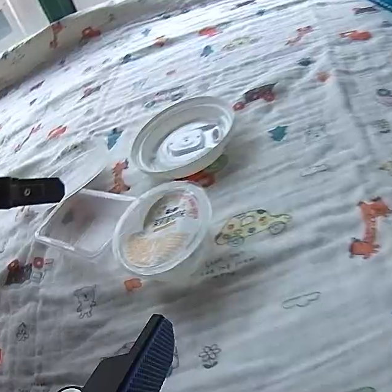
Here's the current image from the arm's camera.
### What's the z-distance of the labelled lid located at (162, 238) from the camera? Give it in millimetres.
232 mm

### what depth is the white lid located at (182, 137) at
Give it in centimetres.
33.2 cm

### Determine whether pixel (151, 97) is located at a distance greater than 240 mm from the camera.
Yes

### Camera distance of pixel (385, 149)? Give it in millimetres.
250 mm

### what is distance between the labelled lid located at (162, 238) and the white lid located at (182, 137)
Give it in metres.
0.127 m

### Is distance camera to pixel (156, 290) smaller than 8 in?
No

